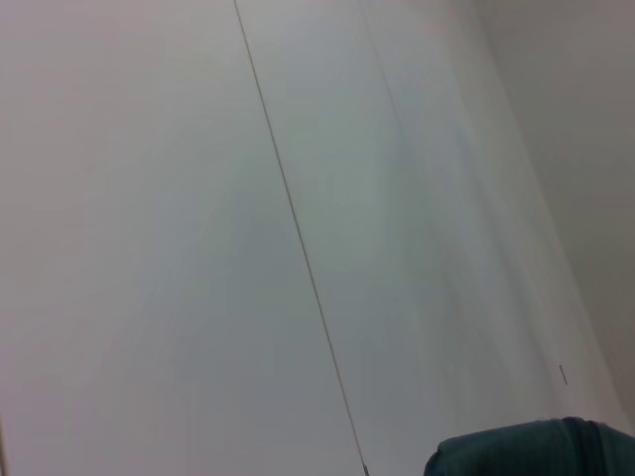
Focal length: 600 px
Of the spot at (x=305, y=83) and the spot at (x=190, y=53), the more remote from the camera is the spot at (x=305, y=83).
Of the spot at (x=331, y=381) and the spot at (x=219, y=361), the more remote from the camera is the spot at (x=331, y=381).
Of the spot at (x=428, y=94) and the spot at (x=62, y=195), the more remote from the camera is the spot at (x=428, y=94).
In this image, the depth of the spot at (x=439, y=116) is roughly 44.6 inches.
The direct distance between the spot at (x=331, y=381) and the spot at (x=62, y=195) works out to 13.2 inches.
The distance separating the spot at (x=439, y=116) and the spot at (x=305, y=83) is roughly 15.9 inches.
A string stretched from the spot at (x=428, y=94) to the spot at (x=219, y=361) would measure 30.0 inches.
